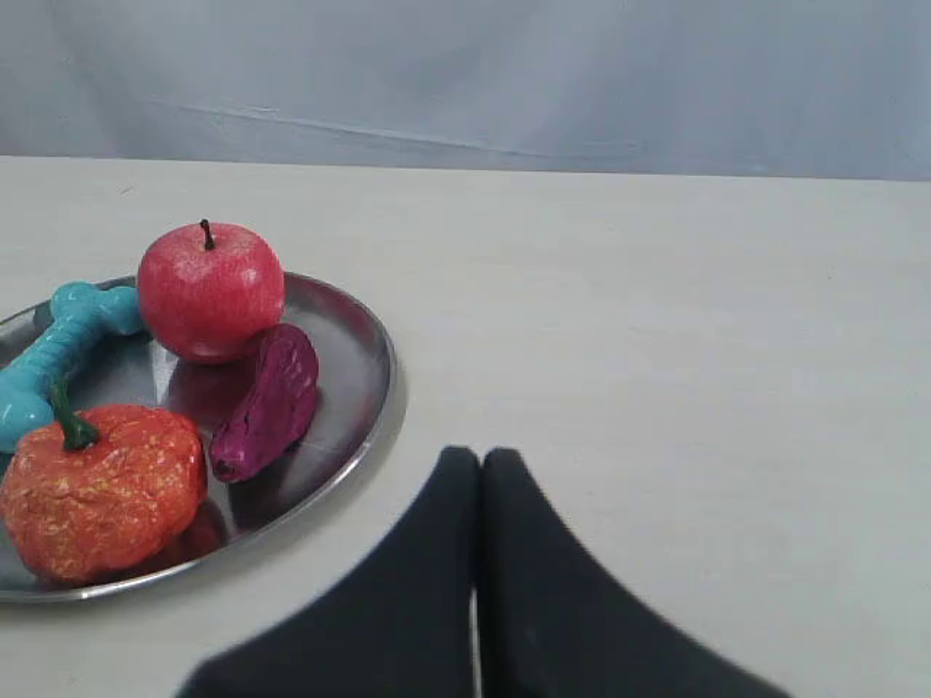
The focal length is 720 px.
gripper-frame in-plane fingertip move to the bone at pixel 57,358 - 22 cm to the left, 8 cm down
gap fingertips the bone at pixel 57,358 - 35 cm
